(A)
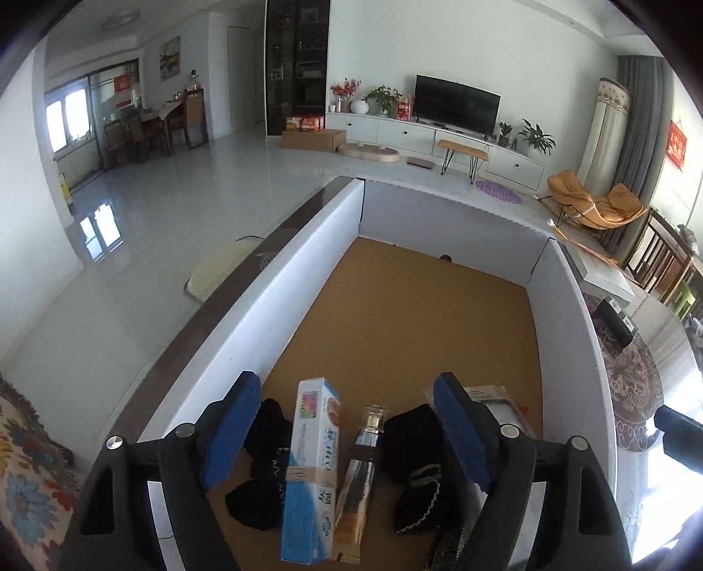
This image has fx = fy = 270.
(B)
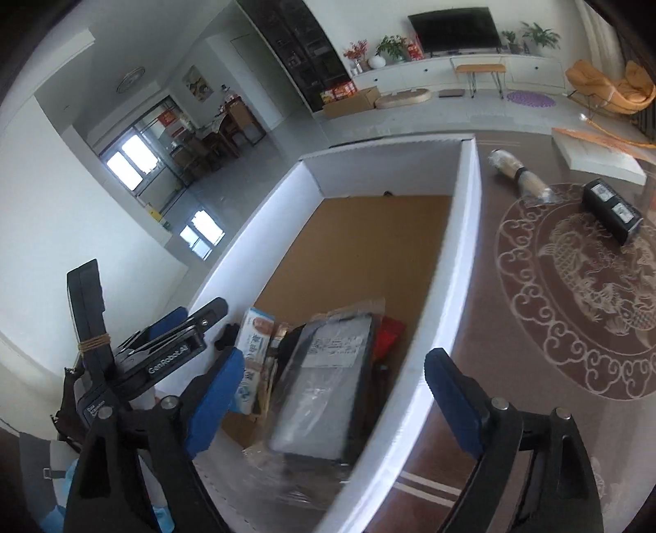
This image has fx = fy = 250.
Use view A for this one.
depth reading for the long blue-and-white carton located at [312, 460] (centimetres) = 15.7
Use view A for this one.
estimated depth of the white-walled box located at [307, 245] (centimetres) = 23.9
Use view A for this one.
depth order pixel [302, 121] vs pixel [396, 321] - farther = pixel [302, 121]
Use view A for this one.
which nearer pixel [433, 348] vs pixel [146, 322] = pixel [433, 348]
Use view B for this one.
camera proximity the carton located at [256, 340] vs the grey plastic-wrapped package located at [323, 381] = grey plastic-wrapped package
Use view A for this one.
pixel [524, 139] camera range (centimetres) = 199.6
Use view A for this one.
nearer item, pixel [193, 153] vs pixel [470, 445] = pixel [470, 445]
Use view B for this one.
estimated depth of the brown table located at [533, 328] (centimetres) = 19.9
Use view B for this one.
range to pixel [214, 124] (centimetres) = 334.1
